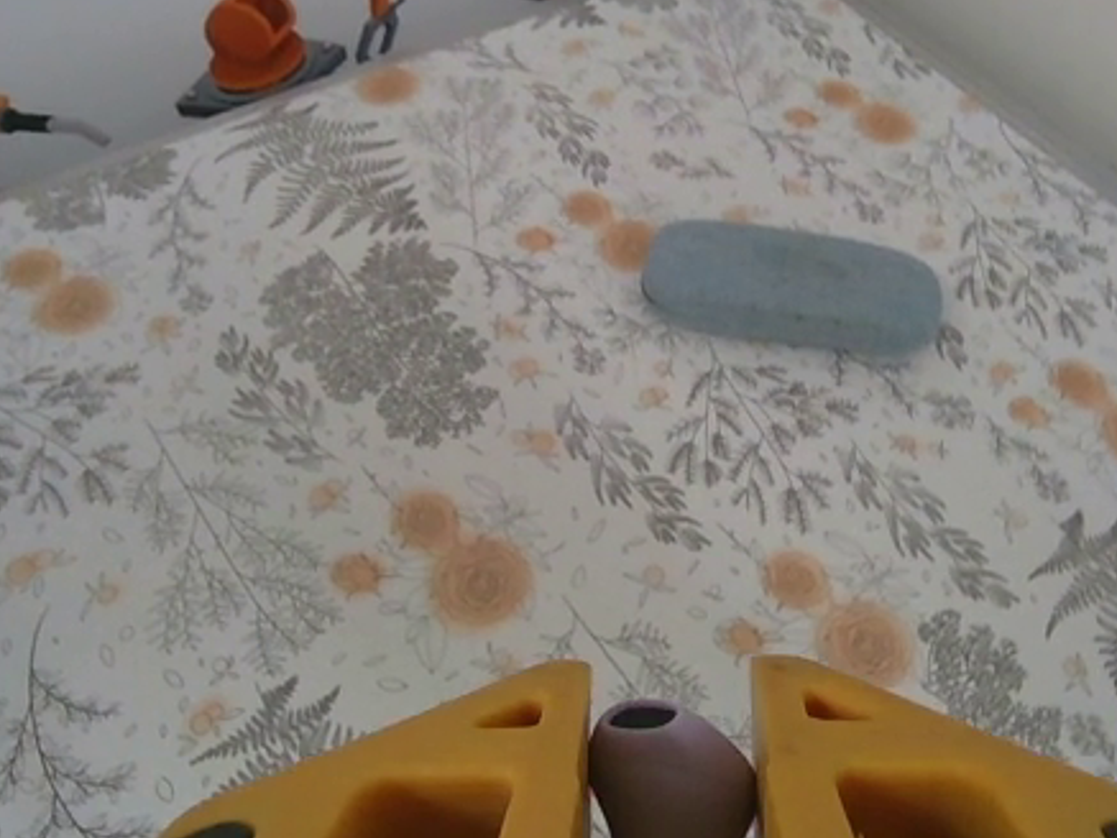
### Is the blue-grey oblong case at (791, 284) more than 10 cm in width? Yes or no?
no

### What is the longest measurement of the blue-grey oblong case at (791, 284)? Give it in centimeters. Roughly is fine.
Approximately 16 cm.

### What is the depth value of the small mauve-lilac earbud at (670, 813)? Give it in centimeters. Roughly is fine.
Estimated at 9 cm.

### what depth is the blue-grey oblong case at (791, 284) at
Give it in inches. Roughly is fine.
Approximately 21 in.

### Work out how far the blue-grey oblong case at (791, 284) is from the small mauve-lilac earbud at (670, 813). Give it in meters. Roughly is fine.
Approximately 0.45 m.

